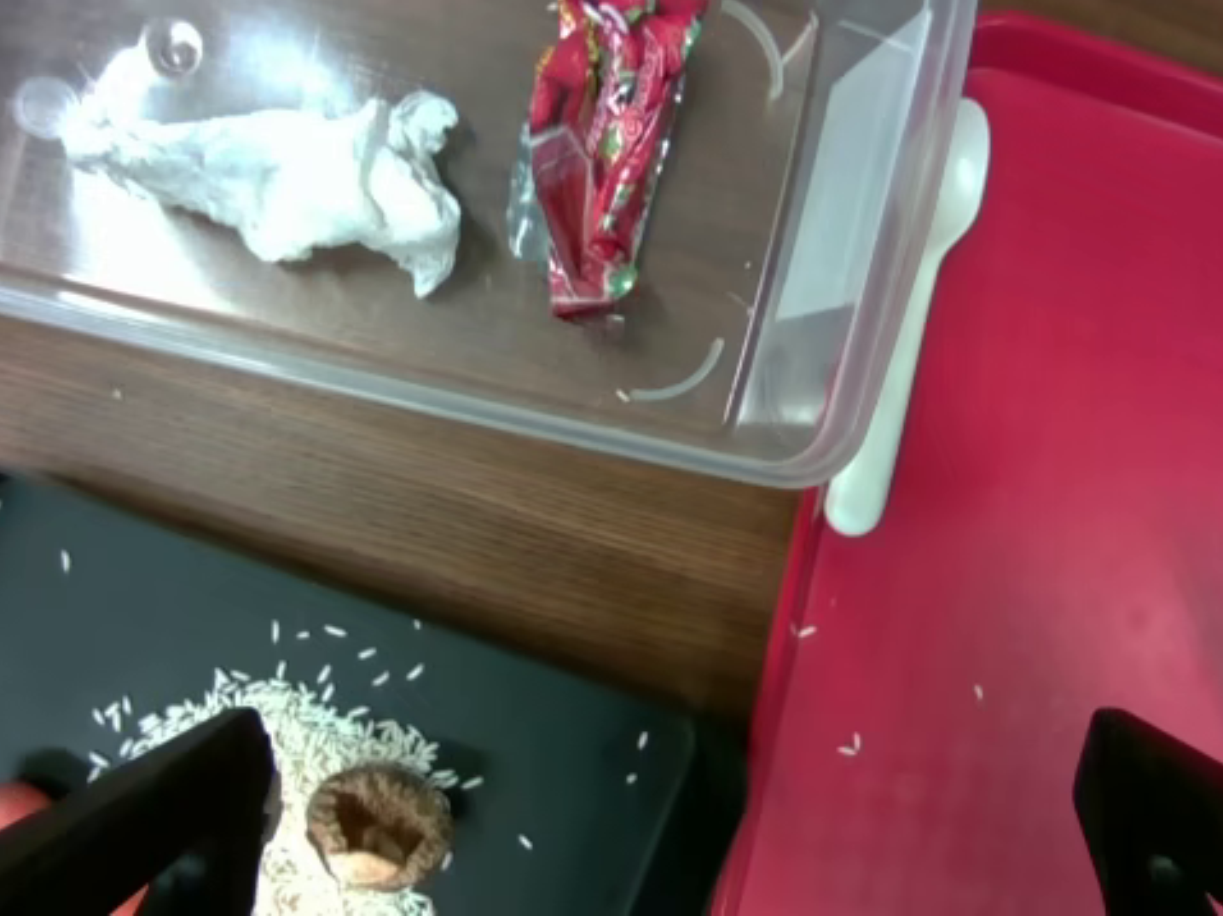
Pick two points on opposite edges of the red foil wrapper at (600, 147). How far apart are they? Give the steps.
Physical span ≈ 4.5 cm
Endpoints: (531, 130), (660, 163)
Span in pixels = √((660 − 531)² + (163 − 130)²) = 133 px
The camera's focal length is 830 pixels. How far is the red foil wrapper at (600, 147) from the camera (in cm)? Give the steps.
Distance = focal length × physical span ÷ span in pixels = 830 × 4.5 ÷ 133 = 28.1 cm
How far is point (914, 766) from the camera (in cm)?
31.3
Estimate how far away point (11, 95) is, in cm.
25.8
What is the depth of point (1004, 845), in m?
0.32
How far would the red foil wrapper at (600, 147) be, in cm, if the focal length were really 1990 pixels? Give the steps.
Distance = focal length × physical span ÷ span in pixels = 1990 × 4.5 ÷ 133 = 67.3 cm
